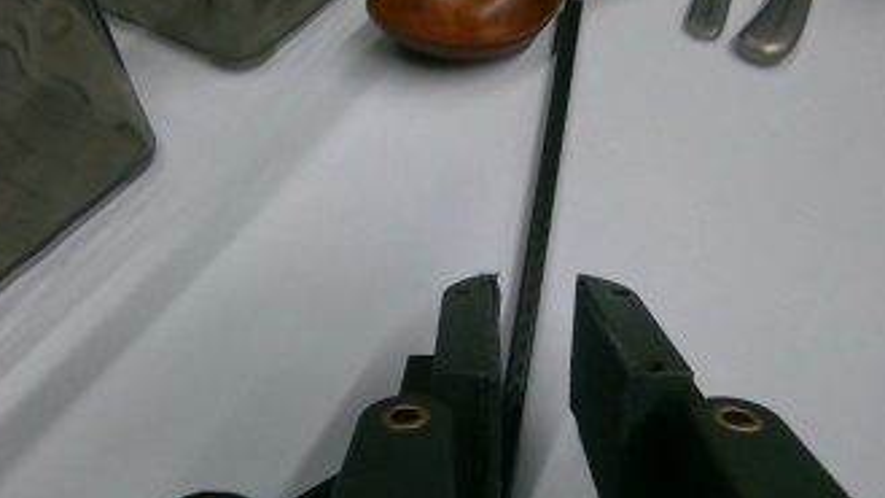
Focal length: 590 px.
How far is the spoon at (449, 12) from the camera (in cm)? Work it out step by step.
True size ≈ 5.7 cm
Edge pixels: (369, 12), (555, 12)
Size in the image = 555 − 369 = 186 px
Depth = focal length × true size ÷ size in the image = 590 × 5.7 ÷ 186 = 18.1 cm
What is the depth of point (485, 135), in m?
0.17
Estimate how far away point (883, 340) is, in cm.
14.4
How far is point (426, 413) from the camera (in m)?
0.07
